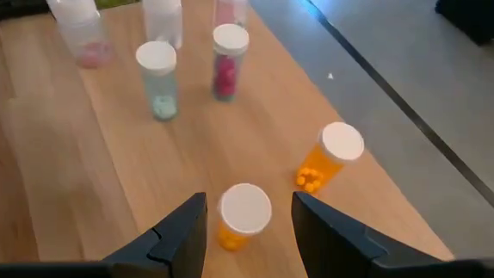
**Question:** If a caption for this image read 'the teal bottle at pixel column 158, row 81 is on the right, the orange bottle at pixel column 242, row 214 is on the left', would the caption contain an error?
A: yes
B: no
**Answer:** A

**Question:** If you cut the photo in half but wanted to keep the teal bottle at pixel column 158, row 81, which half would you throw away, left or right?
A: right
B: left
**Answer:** A

